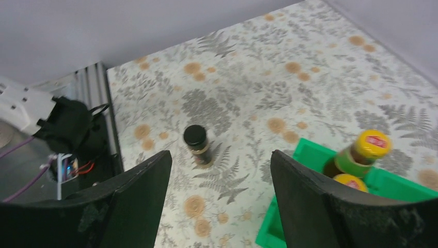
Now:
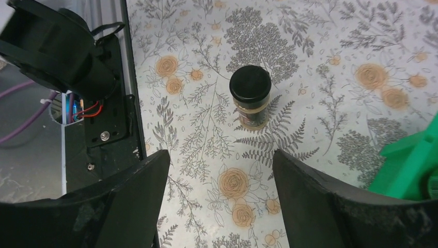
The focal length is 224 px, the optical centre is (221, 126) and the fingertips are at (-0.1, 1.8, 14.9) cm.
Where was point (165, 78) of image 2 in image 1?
[141, 139]
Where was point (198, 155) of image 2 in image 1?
[168, 190]
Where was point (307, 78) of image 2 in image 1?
[237, 130]
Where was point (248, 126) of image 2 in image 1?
[201, 165]
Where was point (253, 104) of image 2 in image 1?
[198, 146]
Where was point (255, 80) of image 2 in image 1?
[198, 132]
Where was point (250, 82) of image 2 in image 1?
[196, 132]
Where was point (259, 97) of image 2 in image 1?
[201, 141]
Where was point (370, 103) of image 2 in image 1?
[277, 141]
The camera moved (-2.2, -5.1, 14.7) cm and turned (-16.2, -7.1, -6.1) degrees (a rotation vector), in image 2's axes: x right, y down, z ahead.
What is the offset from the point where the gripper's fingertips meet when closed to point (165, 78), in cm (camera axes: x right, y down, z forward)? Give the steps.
In image 1: (141, 139)
Lens distortion: small, but there's too little parallax to triangulate reliably
Depth by eye ≈ 35.9 cm
Right of the camera = (x − centre x) × depth / focal length = (165 − 221) × 35.9 / 224 = -9.0 cm
Down from the camera = (y − centre y) × depth / focal length = (78 − 126) × 35.9 / 224 = -7.7 cm
From the fingertips = (right, down, depth) − fingertips = (-9.0, -7.7, 35.9) − (-0.1, 1.8, 14.9) = (-8.9, -9.5, 21.0) cm
If I closed now, would that point be between the fingertips? no
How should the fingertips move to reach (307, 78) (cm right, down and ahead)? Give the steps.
In image 1: (237, 130)
Lens distortion: small
Without the rotation = (237, 130) rotated by (16.2, 7.1, 6.1) degrees = (269, 68)
Shift in x = 269 − 307 = -38 px
Pixels from centre = 269 − 221 = 48 px
Depth = (focal length × move right − pixels from centre × move ahead) / shift = (224 × (-2.2) − 48 × 14.7) / (-38) = (-492.8 − 705.6) / (-38) = -1198.4 / (-38) = 31.5 cm
Right of the camera ≈ 12.3 cm
Down from the camera ≈ -6.8 cm
From the fingertips = (right, down, depth) − fingertips = (12.3, -6.8, 31.5) − (-0.1, 1.8, 14.9) = (12.4, -8.6, 16.6) cm
If I closed now, would that point be between the fingertips? no
